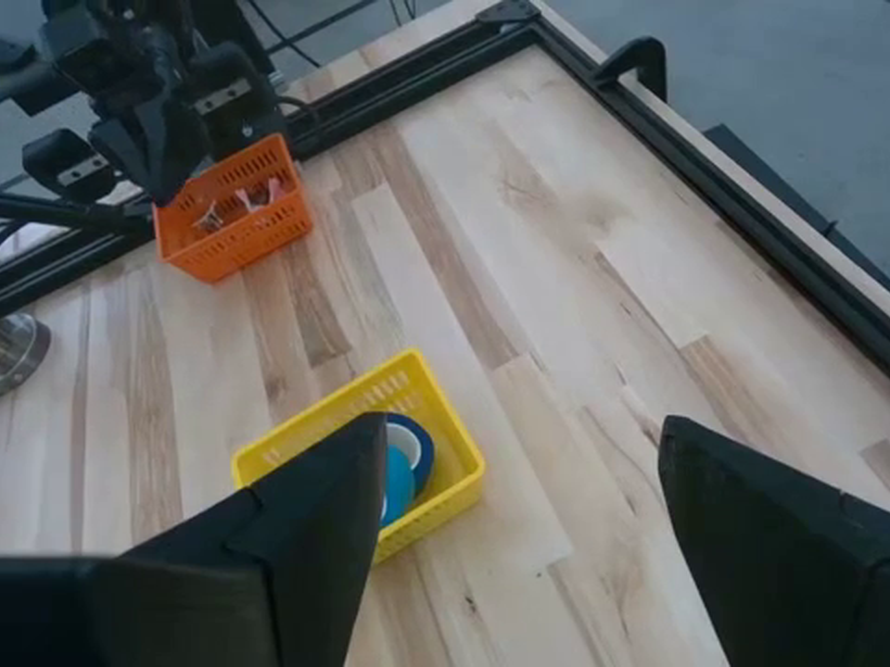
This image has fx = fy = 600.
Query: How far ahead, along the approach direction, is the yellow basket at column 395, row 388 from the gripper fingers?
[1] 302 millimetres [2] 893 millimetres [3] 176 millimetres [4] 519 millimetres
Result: 1
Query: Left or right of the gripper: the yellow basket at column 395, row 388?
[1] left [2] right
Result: 1
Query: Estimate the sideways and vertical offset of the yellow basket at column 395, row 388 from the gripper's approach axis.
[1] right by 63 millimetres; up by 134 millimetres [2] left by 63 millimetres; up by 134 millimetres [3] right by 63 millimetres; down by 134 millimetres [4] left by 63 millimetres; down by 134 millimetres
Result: 4
